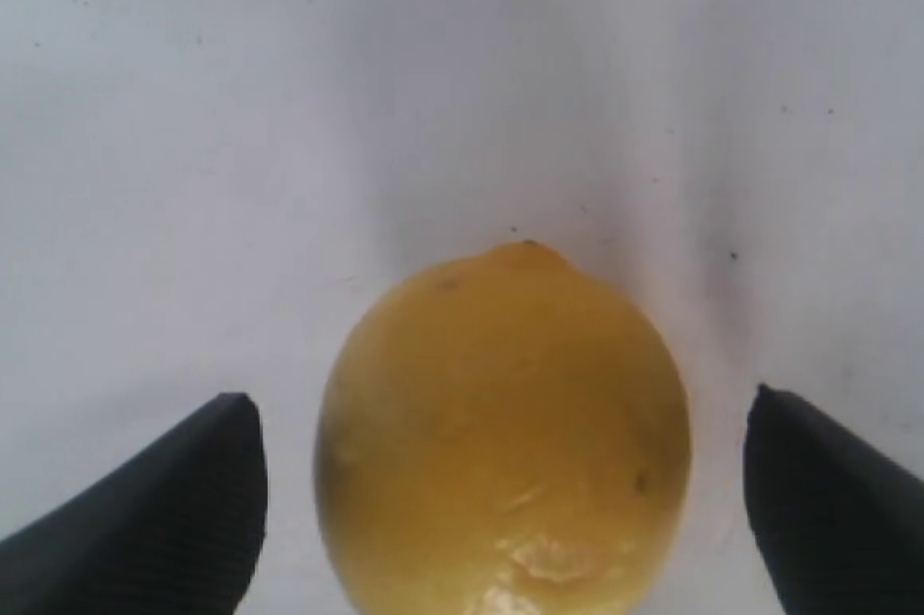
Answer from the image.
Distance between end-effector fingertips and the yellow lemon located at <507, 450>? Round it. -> Roughly 3 cm.
